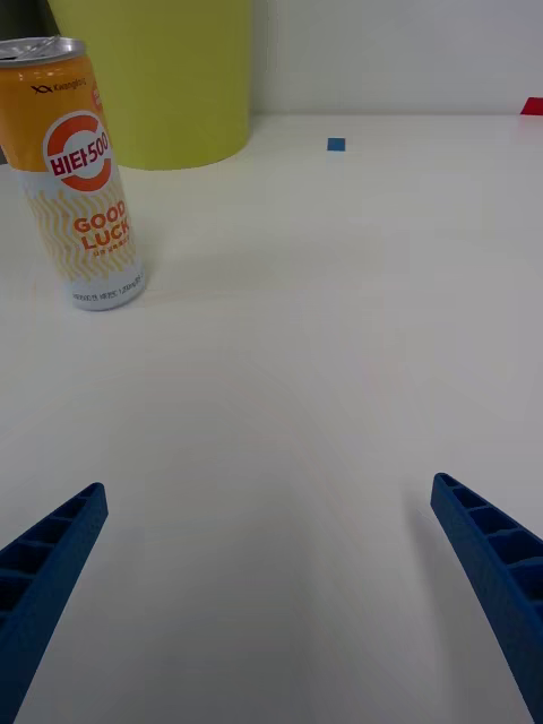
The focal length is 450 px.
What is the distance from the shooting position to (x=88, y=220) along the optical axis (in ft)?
0.759

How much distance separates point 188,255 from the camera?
1.046 ft

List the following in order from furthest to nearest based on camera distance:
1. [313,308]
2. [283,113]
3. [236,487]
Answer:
[283,113]
[313,308]
[236,487]

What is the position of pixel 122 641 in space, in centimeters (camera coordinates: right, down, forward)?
(-4.8, 9.2, 14.6)

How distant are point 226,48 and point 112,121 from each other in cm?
12.2

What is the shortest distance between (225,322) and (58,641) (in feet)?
0.562

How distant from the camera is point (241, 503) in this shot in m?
0.181

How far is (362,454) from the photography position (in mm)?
196

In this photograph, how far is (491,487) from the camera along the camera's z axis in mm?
183

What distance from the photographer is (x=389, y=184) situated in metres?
0.396

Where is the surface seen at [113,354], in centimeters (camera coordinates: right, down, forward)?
(-8.5, -0.6, 24.6)

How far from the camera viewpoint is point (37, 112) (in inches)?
7.55

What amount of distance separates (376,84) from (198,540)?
55.5 centimetres

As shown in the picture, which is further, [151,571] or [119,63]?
[119,63]

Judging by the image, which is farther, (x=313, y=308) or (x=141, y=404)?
(x=313, y=308)

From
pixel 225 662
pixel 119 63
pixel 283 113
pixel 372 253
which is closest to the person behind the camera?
pixel 225 662

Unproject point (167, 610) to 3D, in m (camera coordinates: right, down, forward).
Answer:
(-0.034, 0.085, 0.153)

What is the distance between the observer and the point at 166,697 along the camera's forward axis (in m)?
0.135

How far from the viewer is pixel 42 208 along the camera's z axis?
0.733 ft

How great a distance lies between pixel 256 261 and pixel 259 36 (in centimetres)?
35.2

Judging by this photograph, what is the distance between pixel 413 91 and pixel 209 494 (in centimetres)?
54.7

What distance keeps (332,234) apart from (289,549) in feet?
0.786

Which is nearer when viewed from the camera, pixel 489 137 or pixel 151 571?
pixel 151 571
